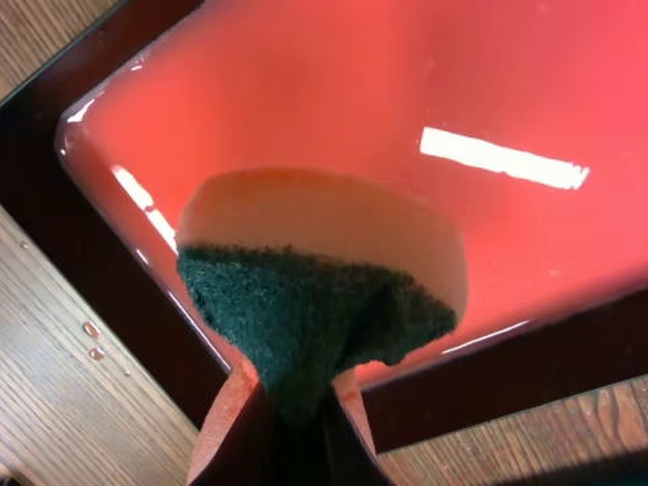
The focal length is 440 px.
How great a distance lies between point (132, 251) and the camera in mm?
188

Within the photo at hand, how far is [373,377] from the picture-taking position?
0.684 feet

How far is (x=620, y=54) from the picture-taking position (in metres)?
0.144

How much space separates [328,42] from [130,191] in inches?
3.87

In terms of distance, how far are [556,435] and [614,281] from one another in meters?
0.093

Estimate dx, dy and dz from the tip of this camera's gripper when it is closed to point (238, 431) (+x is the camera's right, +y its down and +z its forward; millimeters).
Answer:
(-6, -4, -27)

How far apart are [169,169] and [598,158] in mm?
158

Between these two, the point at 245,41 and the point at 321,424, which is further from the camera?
the point at 245,41

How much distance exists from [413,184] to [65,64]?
12.4 cm

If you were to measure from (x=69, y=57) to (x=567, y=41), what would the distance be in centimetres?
15.4

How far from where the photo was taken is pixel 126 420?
9.80 inches

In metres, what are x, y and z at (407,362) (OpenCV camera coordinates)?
(0.037, 0.055, 0.203)

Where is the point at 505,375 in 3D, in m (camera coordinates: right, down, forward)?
(0.072, 0.053, 0.179)

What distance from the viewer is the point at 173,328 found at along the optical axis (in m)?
0.194

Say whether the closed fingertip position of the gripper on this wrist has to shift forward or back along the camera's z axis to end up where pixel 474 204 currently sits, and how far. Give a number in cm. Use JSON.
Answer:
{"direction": "forward", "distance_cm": 7.6}

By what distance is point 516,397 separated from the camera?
6.68 inches

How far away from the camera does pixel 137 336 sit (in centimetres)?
17.3

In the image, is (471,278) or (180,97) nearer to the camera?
(180,97)

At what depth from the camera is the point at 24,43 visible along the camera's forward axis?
0.532ft

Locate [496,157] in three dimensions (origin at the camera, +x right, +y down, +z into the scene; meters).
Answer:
(0.062, -0.031, 0.162)

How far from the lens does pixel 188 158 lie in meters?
0.170

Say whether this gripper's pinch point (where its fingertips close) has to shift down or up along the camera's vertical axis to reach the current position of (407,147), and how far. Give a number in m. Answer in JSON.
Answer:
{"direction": "up", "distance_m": 0.069}

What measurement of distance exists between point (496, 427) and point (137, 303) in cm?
18.4

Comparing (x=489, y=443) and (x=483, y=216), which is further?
(x=489, y=443)

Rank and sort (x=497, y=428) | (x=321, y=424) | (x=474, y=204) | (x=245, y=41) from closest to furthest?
1. (x=321, y=424)
2. (x=245, y=41)
3. (x=474, y=204)
4. (x=497, y=428)

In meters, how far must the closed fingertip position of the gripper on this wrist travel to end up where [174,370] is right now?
0.108

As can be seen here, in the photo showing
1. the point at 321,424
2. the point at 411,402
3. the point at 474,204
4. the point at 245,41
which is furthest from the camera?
the point at 411,402
